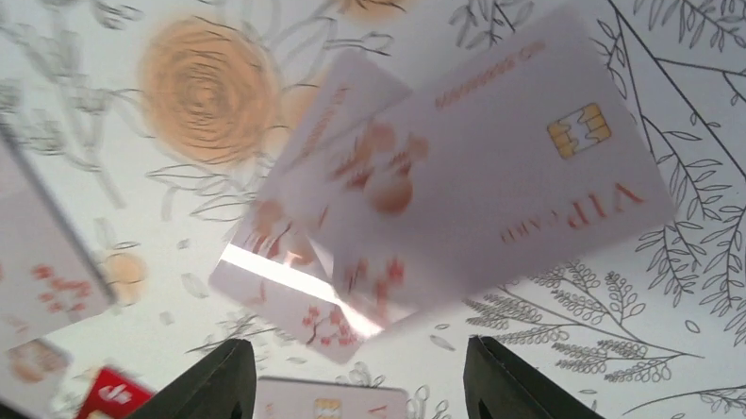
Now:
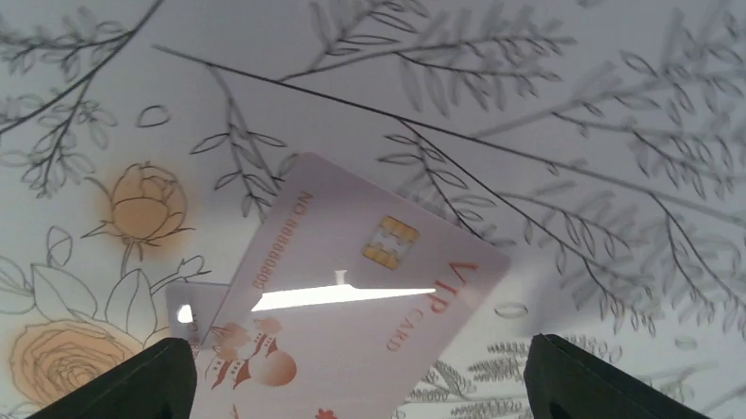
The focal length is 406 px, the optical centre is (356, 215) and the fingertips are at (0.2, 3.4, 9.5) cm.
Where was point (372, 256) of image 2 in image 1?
[554, 133]
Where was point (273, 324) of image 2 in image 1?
[421, 147]
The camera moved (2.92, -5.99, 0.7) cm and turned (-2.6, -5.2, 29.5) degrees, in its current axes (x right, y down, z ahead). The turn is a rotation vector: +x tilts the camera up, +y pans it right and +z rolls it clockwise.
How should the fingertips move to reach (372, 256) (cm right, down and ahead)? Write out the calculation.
Same point in image 1: (554, 133)
Lens distortion: small
Without the rotation = (554, 133) rotated by (2.6, 5.2, -29.5) degrees = (527, 8)
Parallax in y = 8 − 256 = -248 px
Pixels from centre = 8 − 215 = -207 px
Depth = (focal length × move down − pixels from centre × move ahead) ÷ parallax = (406 × (-5.99) − (-207) × 0.7) ÷ (-248) = (-2431.94 − (-144.9)) ÷ (-248) = -2287.04 ÷ (-248) = 9.2 cm
Right of the camera = (x − centre x) × depth ÷ focal length = (372 − 356) × 9.2 ÷ 406 = 0.4 cm
Down from the camera = (y − centre y) × depth ÷ focal length = (256 − 215) × 9.2 ÷ 406 = 0.9 cm
From the fingertips = (right, down, depth) − fingertips = (0.4, 0.9, 9.2) − (0.2, 3.4, 9.5) = (0.2, -2.5, -0.3) cm
If I closed now, would that point be between the fingertips? no
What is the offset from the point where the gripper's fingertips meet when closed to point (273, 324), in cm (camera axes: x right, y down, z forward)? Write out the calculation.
Same point in image 1: (421, 147)
Lens distortion: small
Without the rotation = (421, 147) rotated by (2.6, 5.2, -29.5) degrees = (411, 94)
Parallax in y = 94 − 324 = -230 px
Pixels from centre = 94 − 215 = -121 px
Depth = (focal length × move down − pixels from centre × move ahead) ÷ parallax = (406 × (-5.99) − (-121) × 0.7) ÷ (-230) = (-2431.94 − (-84.7)) ÷ (-230) = -2347.24 ÷ (-230) = 10.2 cm
Right of the camera = (x − centre x) × depth ÷ focal length = (273 − 356) × 10.2 ÷ 406 = -2.1 cm
Down from the camera = (y − centre y) × depth ÷ focal length = (324 − 215) × 10.2 ÷ 406 = 2.7 cm
From the fingertips = (right, down, depth) − fingertips = (-2.1, 2.7, 10.2) − (0.2, 3.4, 9.5) = (-2.3, -0.7, 0.7) cm
If I closed now, would that point be between the fingertips? maybe
